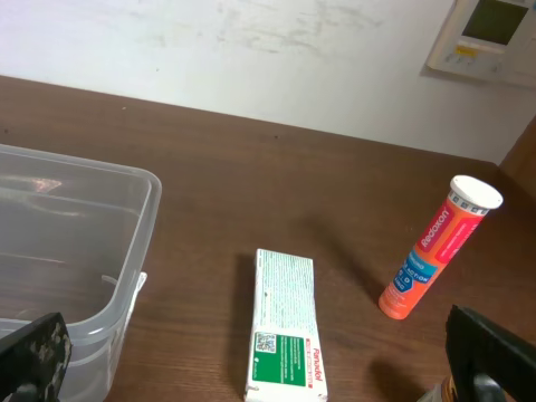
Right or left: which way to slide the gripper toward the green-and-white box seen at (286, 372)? The answer is right.
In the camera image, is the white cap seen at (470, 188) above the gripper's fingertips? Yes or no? Yes.
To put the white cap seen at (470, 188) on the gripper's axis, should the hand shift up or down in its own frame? In the gripper's frame, the vertical direction toward the white cap seen at (470, 188) is down.
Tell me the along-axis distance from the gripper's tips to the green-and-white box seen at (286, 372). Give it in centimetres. Approx. 9.1 centimetres.
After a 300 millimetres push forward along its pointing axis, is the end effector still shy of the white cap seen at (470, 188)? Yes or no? no
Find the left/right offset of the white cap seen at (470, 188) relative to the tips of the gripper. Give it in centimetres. Looks like 15.9 centimetres to the right.
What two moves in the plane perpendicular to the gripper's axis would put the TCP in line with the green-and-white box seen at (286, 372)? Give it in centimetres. It's 2.7 centimetres to the right and 12.3 centimetres down in the gripper's frame.
